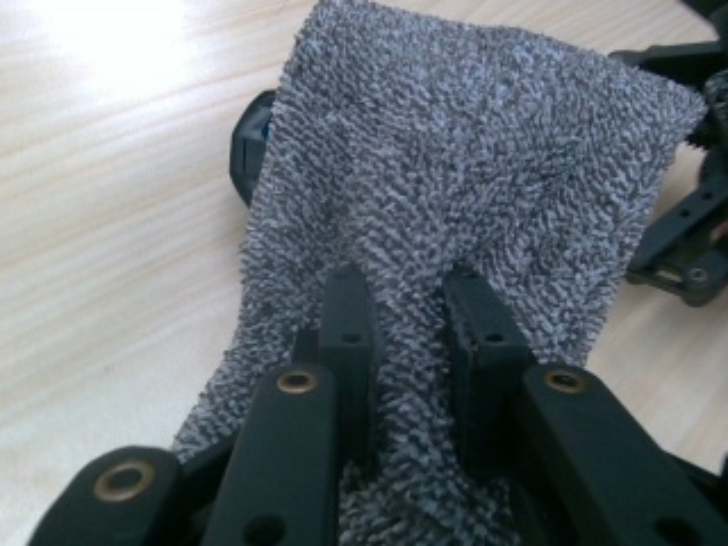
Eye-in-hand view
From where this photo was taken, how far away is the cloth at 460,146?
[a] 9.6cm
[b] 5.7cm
[a] 9.6cm
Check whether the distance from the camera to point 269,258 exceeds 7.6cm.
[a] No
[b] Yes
[b] Yes
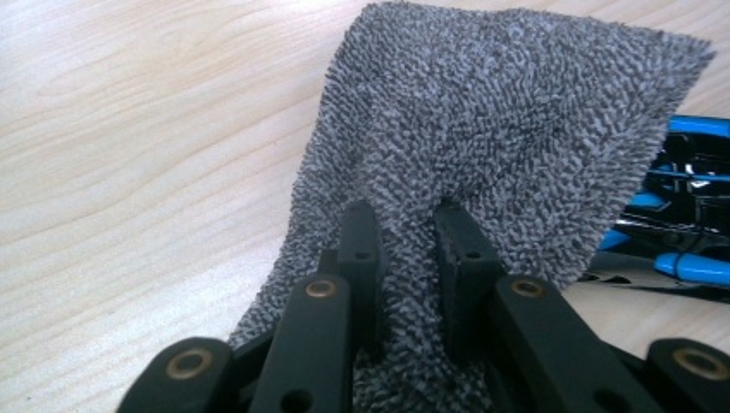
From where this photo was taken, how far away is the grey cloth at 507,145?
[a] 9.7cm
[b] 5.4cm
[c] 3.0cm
[a] 9.7cm
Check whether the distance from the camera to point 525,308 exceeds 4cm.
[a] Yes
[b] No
[a] Yes
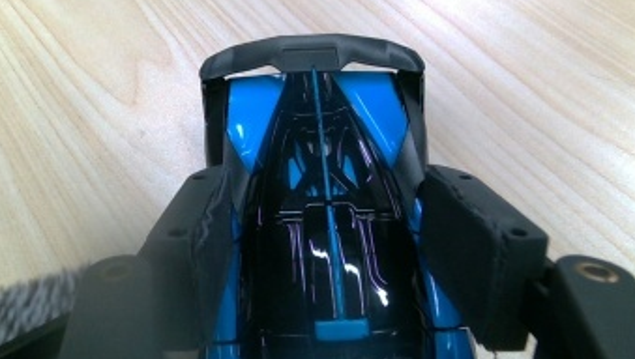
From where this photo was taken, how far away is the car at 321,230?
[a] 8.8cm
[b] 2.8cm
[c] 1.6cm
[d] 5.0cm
[a] 8.8cm
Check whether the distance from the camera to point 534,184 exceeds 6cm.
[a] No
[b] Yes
[b] Yes
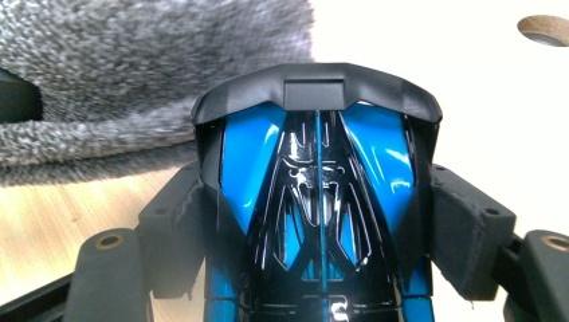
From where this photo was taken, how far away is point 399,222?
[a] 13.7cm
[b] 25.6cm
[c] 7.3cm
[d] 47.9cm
[c] 7.3cm
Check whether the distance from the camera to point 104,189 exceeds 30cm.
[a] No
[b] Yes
[a] No
